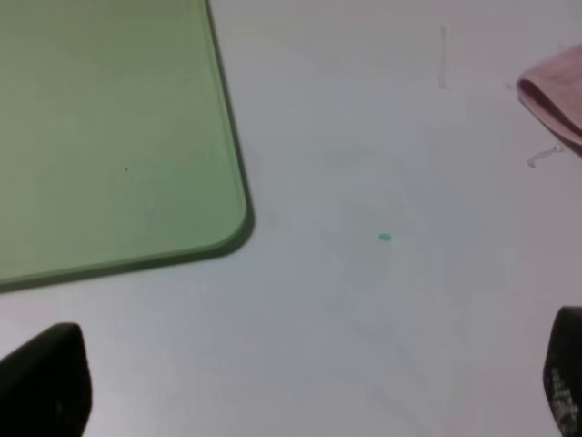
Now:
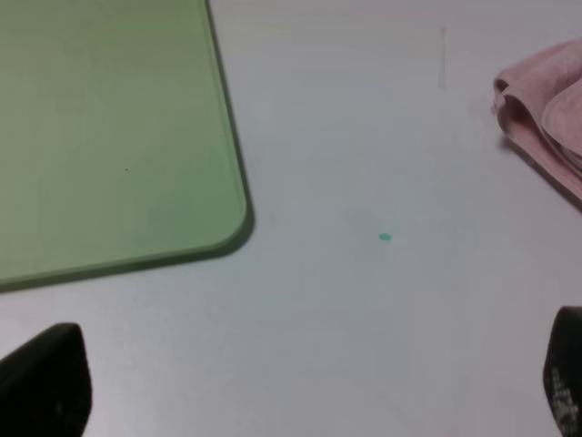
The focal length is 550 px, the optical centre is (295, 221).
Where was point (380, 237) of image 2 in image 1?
[380, 236]
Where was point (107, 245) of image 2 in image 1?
[107, 245]
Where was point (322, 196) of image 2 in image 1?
[322, 196]
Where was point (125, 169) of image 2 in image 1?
[125, 169]
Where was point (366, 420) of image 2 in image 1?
[367, 420]
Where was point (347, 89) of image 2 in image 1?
[348, 89]
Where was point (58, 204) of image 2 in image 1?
[58, 204]
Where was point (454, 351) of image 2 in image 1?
[454, 352]
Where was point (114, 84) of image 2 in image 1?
[114, 84]
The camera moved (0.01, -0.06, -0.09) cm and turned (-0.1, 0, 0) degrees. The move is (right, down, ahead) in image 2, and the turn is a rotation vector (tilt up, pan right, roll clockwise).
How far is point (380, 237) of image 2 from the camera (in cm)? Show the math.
In image 1: (380, 236)
Lens distortion: small
Without the rotation = (380, 236) rotated by (0.1, 0, 0) degrees = (380, 235)
Shift in y = 235 - 237 = -2 px, too small to triangulate
Depth by eye ≈ 41.4 cm
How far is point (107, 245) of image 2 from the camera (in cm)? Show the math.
In image 1: (107, 245)
Lens distortion: small
Without the rotation = (107, 245) rotated by (0.1, 0, 0) degrees = (107, 244)
Shift in y = 244 - 245 = -1 px, too small to triangulate
Depth by eye ≈ 39.6 cm
